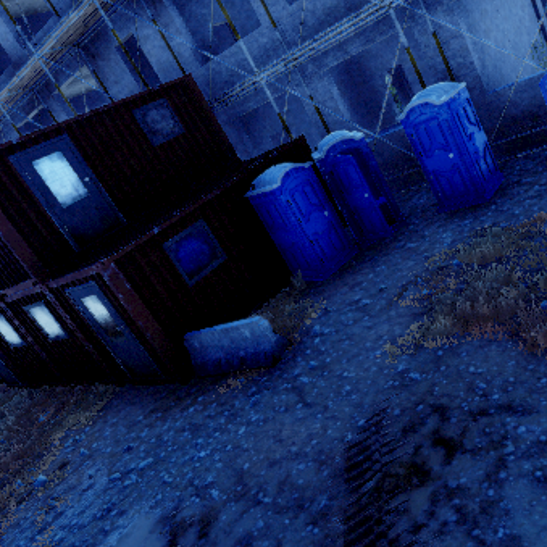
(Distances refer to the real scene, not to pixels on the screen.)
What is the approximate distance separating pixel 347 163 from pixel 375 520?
722 cm

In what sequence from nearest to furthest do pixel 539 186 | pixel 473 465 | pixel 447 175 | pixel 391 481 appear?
pixel 473 465
pixel 391 481
pixel 539 186
pixel 447 175

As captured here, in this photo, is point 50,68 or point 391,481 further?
point 50,68

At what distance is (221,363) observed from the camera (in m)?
9.27

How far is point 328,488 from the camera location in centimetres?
538

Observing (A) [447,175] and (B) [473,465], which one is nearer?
(B) [473,465]

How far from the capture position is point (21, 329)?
1303 cm

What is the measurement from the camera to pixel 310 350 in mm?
8251

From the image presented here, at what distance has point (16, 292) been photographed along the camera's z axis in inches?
476

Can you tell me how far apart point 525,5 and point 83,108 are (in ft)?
68.6

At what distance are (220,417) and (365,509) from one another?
11.6 ft

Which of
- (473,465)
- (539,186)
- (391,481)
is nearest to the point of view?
(473,465)

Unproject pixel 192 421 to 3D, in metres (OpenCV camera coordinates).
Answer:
(-1.13, 2.24, 8.35)

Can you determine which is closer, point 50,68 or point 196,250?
point 196,250

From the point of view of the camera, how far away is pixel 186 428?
8.28 m

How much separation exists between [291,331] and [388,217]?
13.1ft

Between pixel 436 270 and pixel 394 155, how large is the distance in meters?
6.42

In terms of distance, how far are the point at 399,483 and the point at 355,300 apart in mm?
4425

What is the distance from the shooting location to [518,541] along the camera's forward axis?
3.70 metres

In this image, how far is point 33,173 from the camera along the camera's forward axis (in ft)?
36.5

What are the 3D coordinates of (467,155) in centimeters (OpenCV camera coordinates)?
(382, -231, 950)

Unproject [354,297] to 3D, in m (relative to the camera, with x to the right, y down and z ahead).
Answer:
(1.50, 0.42, 9.15)

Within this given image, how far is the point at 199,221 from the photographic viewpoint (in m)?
10.4
